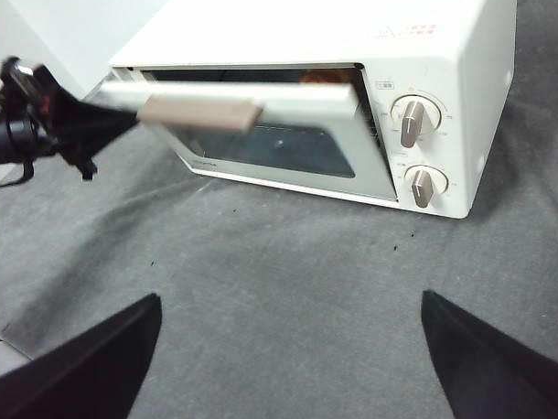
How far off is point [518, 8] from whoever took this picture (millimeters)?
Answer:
576
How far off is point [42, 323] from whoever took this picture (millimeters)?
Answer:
534
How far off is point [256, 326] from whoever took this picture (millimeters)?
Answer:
421
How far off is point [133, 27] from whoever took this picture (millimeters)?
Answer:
1162
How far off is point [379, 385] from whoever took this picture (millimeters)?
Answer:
343
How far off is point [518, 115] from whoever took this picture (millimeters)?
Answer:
461
